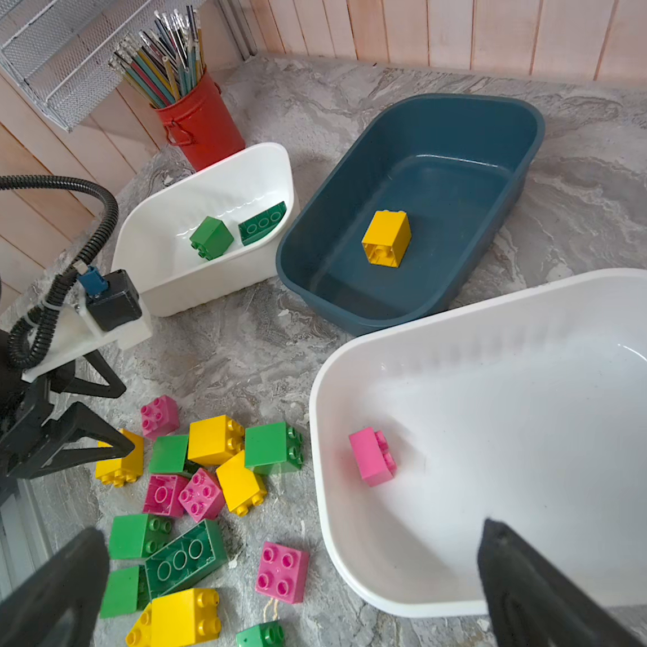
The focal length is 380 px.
Drawing a vertical divider line midway between the green lego at (x=274, y=442) and the yellow brick at (x=386, y=240), which side of it is the green lego at (x=274, y=442) on, left or right?
left
Starting at the pink lego at (x=281, y=576) and applying the offset to the yellow brick at (x=386, y=240) twice, on which side of the yellow brick at (x=386, y=240) do you land, right or left?
right
Rotating the picture 90 degrees counterclockwise, which would sit farther right, the green lego at (x=274, y=442) or the pink lego at (x=281, y=576)?
the pink lego
Scrolling through this picture from its lower end, which of the green lego at (x=274, y=442) or the pink lego at (x=281, y=576) do you come across first?
the pink lego
